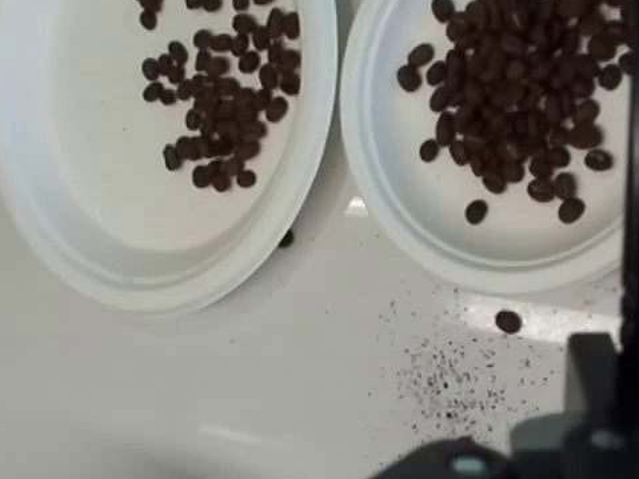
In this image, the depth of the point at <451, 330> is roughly 14.7 in.
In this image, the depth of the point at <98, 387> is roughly 19.4 in.
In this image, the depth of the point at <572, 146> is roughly 13.5 in.
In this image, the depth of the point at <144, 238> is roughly 18.5 in.
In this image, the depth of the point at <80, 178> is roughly 19.5 in.
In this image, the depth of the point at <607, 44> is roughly 13.1 in.
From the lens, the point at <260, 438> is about 17.0 in away.
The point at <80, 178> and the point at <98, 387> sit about 4.0 in from each other.
